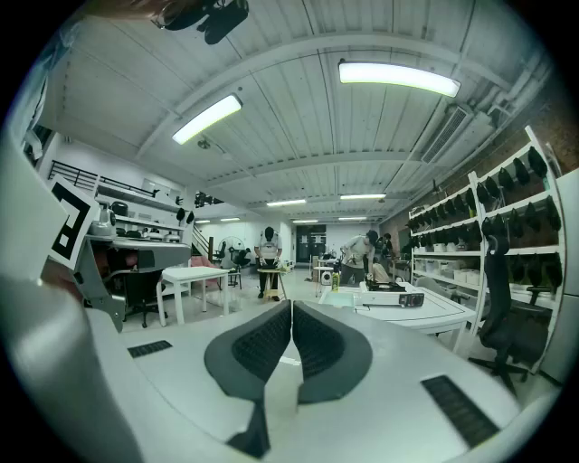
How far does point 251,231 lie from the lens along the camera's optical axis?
5.679 meters

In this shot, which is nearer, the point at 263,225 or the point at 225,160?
the point at 225,160

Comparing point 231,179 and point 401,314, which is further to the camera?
point 231,179

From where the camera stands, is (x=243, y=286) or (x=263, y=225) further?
(x=263, y=225)

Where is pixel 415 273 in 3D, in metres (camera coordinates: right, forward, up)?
(2.969, 2.540, -0.962)

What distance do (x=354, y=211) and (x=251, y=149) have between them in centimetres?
457.4

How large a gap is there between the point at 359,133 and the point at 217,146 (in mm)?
2406

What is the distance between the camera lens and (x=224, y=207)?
18.548ft

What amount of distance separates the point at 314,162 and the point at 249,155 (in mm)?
1348

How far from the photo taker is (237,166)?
2.940 m

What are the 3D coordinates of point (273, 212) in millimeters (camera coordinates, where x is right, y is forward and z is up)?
(-742, 5536, 842)

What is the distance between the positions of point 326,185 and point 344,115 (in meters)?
2.350

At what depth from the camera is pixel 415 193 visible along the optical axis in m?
3.300

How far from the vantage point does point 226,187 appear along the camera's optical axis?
3996mm

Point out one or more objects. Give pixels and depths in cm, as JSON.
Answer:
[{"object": "stove", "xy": [404, 294], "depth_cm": 55.7}]

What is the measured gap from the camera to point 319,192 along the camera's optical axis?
169.23 inches

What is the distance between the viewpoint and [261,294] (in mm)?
3013

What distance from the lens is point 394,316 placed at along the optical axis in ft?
1.640
